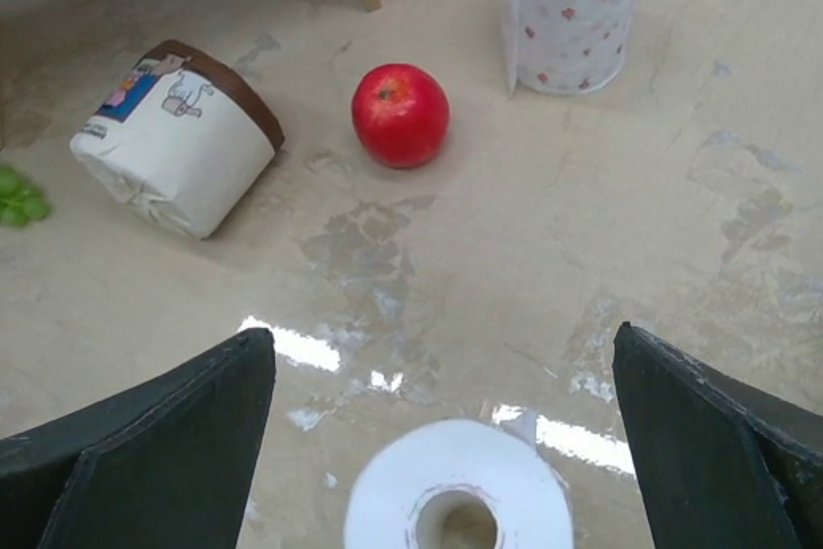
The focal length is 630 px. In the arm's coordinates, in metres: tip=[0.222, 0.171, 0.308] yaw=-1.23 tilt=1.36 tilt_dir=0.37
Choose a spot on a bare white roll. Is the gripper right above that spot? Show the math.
Bare white roll: at (457, 470)
Spot straight below the gripper: (495, 467)
Offset right in the image ≈ -0.018 m
Offset up in the image ≈ -0.001 m
Image right, in the arm's axes = (cos(yaw), sin(yaw)) = (cos(-1.23), sin(-1.23)) = (0.334, -0.942)
Image up, in the arm's axes = (-sin(yaw), cos(yaw)) = (0.942, 0.334)
Move = offset right × image right + offset up × image up = -0.018 × (0.334, -0.942) + (-0.001) × (0.942, 0.334) = (-0.007, 0.017) m
Goal = tip + move = (0.222, 0.171) + (-0.007, 0.017) = (0.215, 0.188) m
Distance to move = √((-0.007)² + 0.017²) = 0.018 m
Lined up (within 0.02 m)? 0.018 < 0.02, so yes
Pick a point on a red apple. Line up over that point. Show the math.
Red apple: at (400, 107)
Spot straight below the gripper: (495, 467)
Offset right in the image ≈ -0.063 m
Offset up in the image ≈ 0.264 m
Image right, in the arm's axes = (cos(yaw), sin(yaw)) = (cos(-1.23), sin(-1.23)) = (0.334, -0.942)
Image up, in the arm's axes = (-sin(yaw), cos(yaw)) = (0.942, 0.334)
Move = offset right × image right + offset up × image up = -0.063 × (0.334, -0.942) + 0.264 × (0.942, 0.334) = (0.228, 0.148) m
Goal = tip + move = (0.222, 0.171) + (0.228, 0.148) = (0.450, 0.319) m
Distance to move = √(0.228² + 0.148²) = 0.272 m
Lined up before the move (within 0.02 m)? 0.272 ≥ 0.02, so no
